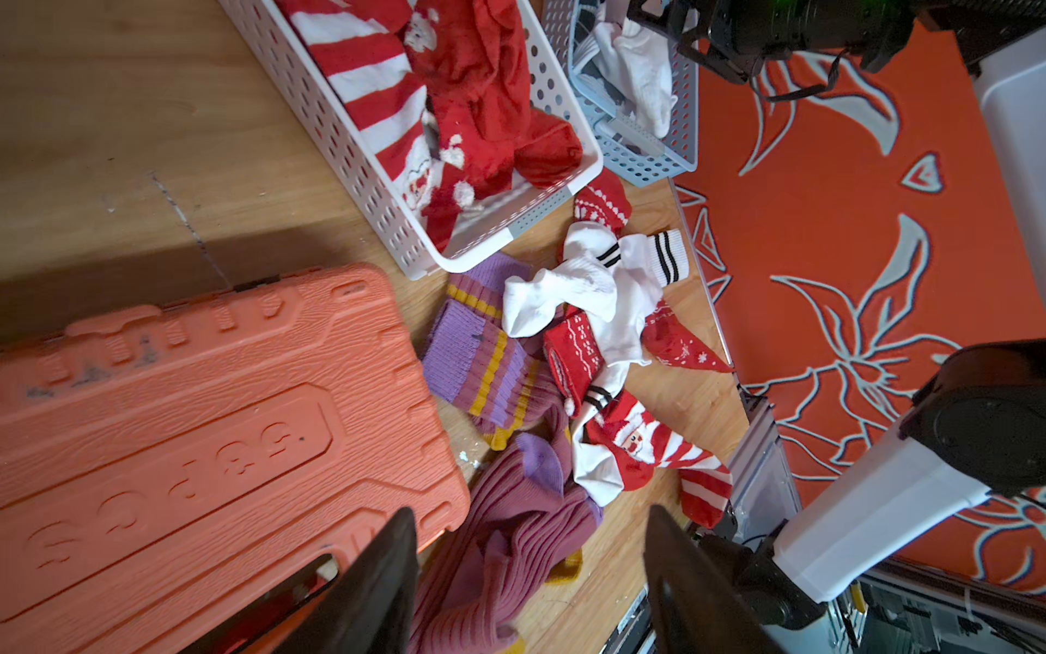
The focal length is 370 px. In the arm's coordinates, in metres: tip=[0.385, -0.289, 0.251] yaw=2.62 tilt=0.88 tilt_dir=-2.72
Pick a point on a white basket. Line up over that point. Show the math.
White basket: pixel (408, 248)
Going straight down, the gripper lands at: (373, 450)
Error right in the image ≈ 0.016 m
Error up in the image ≈ 0.131 m
Image right, in the arm's axes = (cos(yaw), sin(yaw)) = (cos(2.62), sin(2.62)) = (-0.867, 0.498)
Image up, in the arm's axes = (-sin(yaw), cos(yaw)) = (-0.498, -0.867)
Move = error right × image right + error up × image up = 0.016 × (-0.867, 0.498) + 0.131 × (-0.498, -0.867) = (-0.079, -0.106) m
Target = tip + move = (0.385, -0.289) + (-0.079, -0.106) = (0.306, -0.395) m
Distance to move = √((-0.079)² + (-0.106)²) = 0.132 m
Lined up already (within 0.02 m)? 0.132 ≥ 0.02, so no
